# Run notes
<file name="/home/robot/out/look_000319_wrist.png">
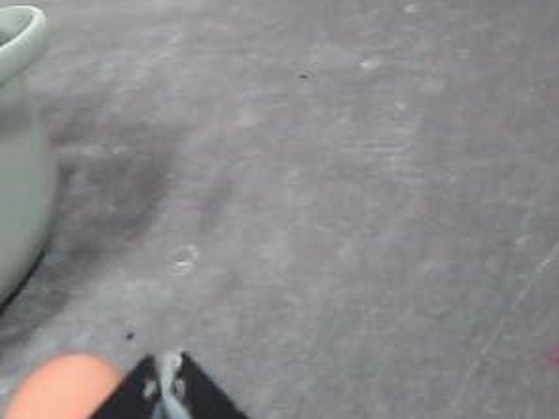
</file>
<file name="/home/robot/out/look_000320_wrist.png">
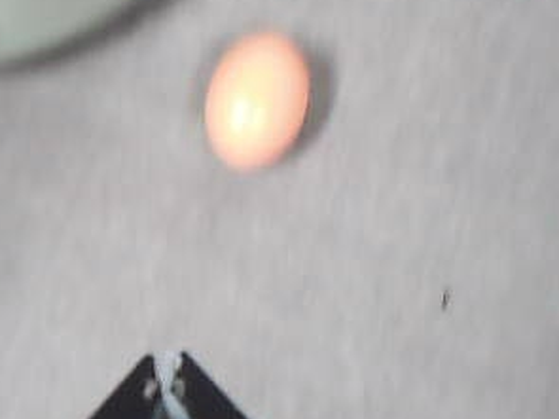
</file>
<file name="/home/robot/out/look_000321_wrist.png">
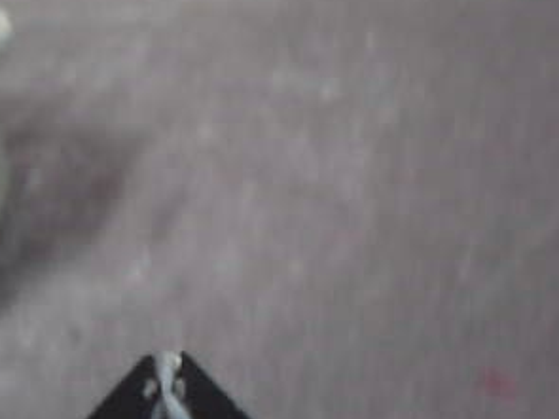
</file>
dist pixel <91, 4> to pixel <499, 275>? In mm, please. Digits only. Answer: 477
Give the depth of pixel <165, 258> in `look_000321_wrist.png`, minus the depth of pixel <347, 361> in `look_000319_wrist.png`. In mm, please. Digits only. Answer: 70
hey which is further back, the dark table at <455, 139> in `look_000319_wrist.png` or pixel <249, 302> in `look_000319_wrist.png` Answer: dark table at <455, 139> in `look_000319_wrist.png`
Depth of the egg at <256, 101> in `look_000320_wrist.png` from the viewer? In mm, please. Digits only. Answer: 351
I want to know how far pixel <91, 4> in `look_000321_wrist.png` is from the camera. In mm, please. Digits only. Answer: 713
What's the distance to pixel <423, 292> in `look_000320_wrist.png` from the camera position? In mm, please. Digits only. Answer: 353
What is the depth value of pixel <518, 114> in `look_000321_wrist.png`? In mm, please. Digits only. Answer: 475
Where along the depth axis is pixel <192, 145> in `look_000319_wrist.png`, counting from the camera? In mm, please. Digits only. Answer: 475
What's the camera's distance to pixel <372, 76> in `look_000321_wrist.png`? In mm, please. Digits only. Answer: 536
